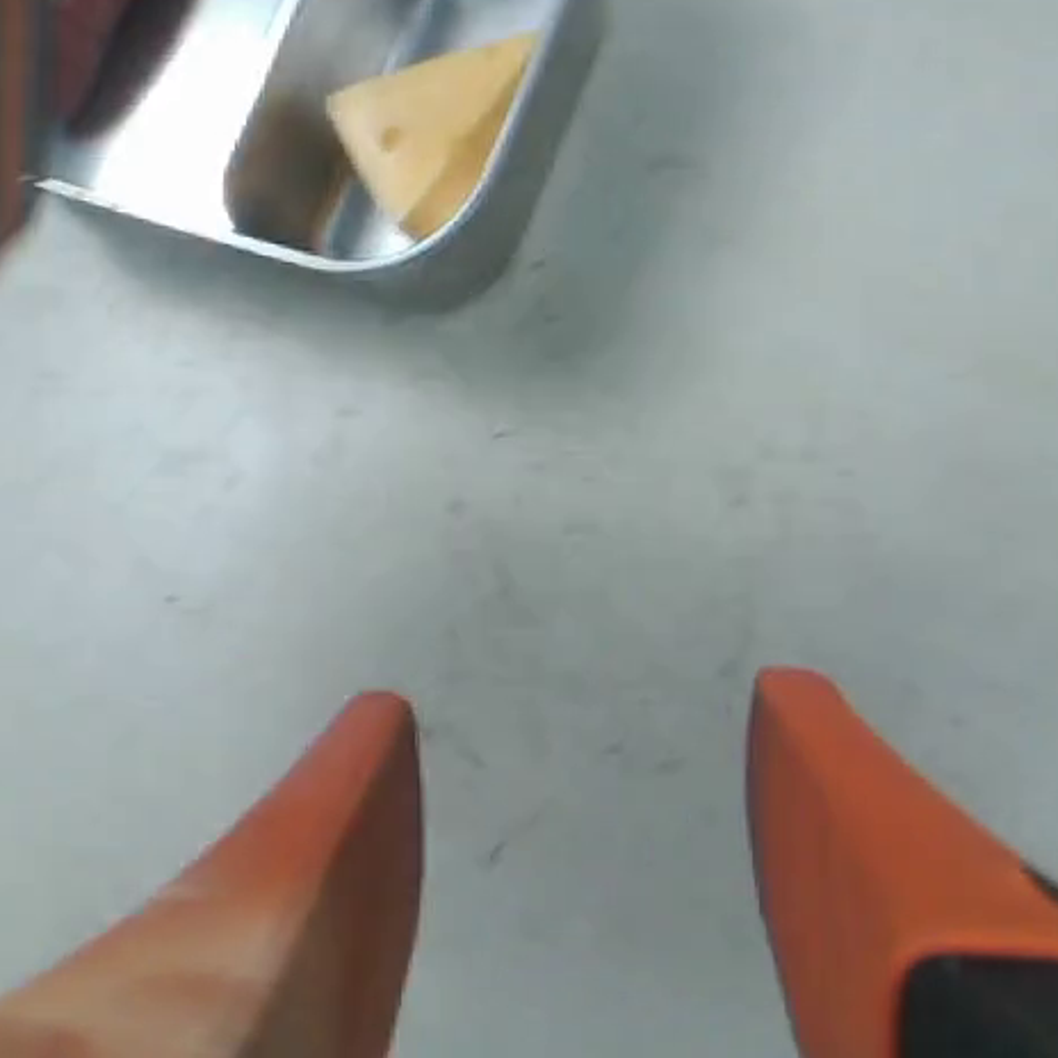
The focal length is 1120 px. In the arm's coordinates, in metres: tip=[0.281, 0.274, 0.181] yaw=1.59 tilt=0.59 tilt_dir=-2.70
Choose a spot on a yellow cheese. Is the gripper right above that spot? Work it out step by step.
Yellow cheese: pixel (416, 126)
Going straight down, the gripper lands at: (761, 717)
Gap right in the picture ≈ -0.095 m
Gap up in the picture ≈ 0.169 m
Picture right, in the arm's axes = (cos(yaw), sin(yaw)) = (cos(1.59), sin(1.59)) = (-0.019, 1.000)
Picture up, in the arm's axes = (-sin(yaw), cos(yaw)) = (-1.000, -0.019)
Move = gap right × picture right + gap up × picture up = -0.095 × (-0.019, 1.000) + 0.169 × (-1.000, -0.019) = (-0.167, -0.098) m
Target = tip + move = (0.281, 0.274) + (-0.167, -0.098) = (0.114, 0.176) m
Distance to move = √((-0.167)² + (-0.098)²) = 0.194 m
Lined up (within 0.02 m)? 0.194 ≥ 0.02, so no
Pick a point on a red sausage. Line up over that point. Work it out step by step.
Red sausage: pixel (87, 23)
Going straight down, the gripper lands at: (761, 717)
Gap right in the picture ≈ -0.219 m
Gap up in the picture ≈ 0.224 m
Picture right, in the arm's axes = (cos(yaw), sin(yaw)) = (cos(1.59), sin(1.59)) = (-0.019, 1.000)
Picture up, in the arm's axes = (-sin(yaw), cos(yaw)) = (-1.000, -0.019)
Move = gap right × picture right + gap up × picture up = -0.219 × (-0.019, 1.000) + 0.224 × (-1.000, -0.019) = (-0.220, -0.223) m
Target = tip + move = (0.281, 0.274) + (-0.220, -0.223) = (0.061, 0.051) m
Distance to move = √((-0.220)² + (-0.223)²) = 0.313 m
Lined up before the move (within 0.02 m)? 0.313 ≥ 0.02, so no
